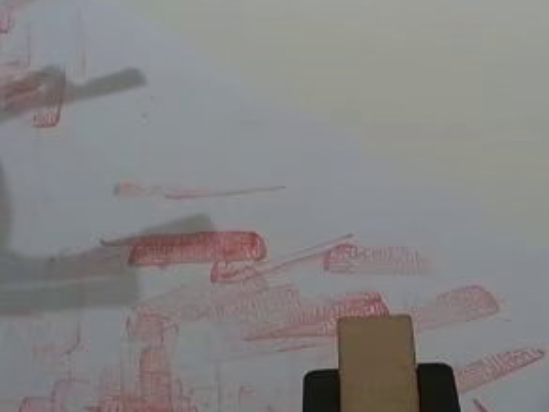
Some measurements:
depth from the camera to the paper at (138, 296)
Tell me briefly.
The paper at (138, 296) sits 22.8 cm from the camera.
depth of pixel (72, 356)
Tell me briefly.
Pixel (72, 356) sits 21.4 cm from the camera.
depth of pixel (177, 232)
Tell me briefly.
Pixel (177, 232) sits 24.5 cm from the camera.
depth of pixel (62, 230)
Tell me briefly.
Pixel (62, 230) sits 24.6 cm from the camera.
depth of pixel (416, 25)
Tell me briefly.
Pixel (416, 25) sits 32.5 cm from the camera.
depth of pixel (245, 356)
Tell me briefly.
Pixel (245, 356) sits 21.3 cm from the camera.
